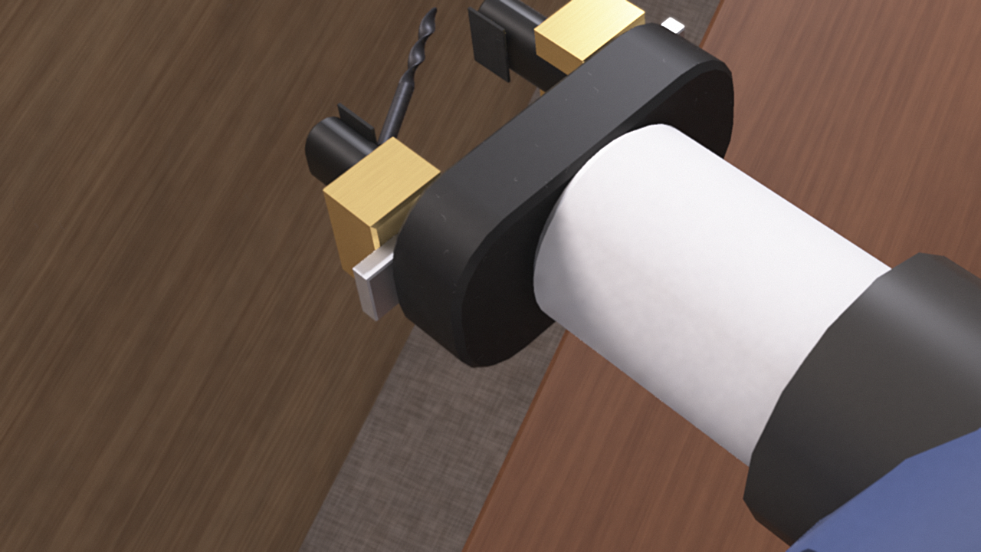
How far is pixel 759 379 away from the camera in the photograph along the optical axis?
384 millimetres

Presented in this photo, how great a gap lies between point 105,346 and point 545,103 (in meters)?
0.523

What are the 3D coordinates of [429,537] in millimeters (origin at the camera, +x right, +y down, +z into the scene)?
(-53, 228, 1508)

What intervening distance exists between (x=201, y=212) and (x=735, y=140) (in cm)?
36.8

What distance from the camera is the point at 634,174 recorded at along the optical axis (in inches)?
16.18

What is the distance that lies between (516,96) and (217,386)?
623 millimetres

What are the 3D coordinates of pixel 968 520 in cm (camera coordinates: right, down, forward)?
(9.1, 4.7, 33.0)

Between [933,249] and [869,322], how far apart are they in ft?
1.057

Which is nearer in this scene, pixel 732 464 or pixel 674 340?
pixel 674 340

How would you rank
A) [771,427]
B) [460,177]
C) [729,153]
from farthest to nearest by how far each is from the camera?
[729,153], [460,177], [771,427]

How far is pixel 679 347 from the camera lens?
1.301ft

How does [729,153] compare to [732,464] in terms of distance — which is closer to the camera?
[732,464]

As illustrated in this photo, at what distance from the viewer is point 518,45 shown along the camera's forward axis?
0.473 metres

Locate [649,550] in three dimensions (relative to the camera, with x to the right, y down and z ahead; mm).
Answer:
(57, 98, 620)

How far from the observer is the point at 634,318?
40.4 centimetres

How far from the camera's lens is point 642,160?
0.413m

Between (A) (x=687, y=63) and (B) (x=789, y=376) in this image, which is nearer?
(B) (x=789, y=376)

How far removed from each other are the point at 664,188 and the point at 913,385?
0.262ft

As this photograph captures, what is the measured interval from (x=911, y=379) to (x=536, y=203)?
0.101 m

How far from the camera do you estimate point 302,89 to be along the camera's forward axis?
104.3 centimetres

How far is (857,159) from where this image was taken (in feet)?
2.281

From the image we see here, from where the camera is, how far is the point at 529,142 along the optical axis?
42.3cm

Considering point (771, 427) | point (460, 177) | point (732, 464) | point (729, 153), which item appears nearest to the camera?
point (771, 427)
